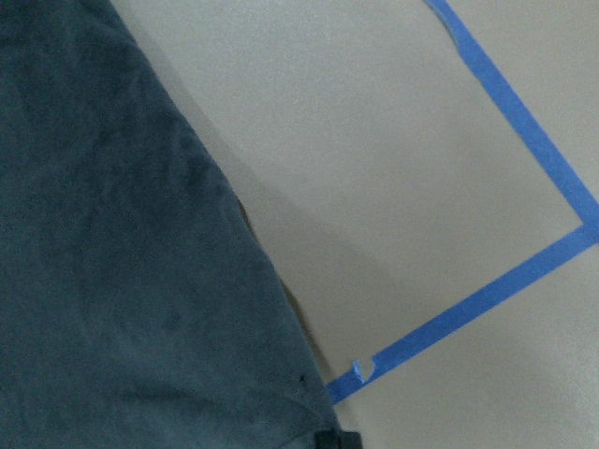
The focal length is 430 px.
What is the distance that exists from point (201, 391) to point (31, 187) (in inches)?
5.69

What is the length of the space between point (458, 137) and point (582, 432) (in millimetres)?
144

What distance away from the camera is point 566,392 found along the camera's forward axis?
0.634ft

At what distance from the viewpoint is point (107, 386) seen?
0.217 m

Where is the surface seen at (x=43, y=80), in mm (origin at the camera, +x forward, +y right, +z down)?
(239, -142, -79)

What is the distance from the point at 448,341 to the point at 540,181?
0.085m

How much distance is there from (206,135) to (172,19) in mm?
66

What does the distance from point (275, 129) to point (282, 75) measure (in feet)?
0.091

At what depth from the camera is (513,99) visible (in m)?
0.201

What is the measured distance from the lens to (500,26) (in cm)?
20.3

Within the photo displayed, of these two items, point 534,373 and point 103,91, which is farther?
point 103,91

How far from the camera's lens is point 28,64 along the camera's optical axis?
0.240 metres

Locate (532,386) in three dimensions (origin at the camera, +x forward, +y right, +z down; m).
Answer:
(0.196, 0.105, 0.074)

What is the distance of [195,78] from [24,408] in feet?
0.639

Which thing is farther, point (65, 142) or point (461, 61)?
point (65, 142)

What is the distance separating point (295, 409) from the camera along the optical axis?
18.5cm

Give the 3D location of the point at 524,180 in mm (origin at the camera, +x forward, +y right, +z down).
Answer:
(199, 103, -20)

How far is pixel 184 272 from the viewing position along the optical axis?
21.5 centimetres

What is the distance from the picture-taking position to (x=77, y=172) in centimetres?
23.1

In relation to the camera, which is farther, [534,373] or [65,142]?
[65,142]

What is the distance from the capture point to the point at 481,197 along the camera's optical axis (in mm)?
202
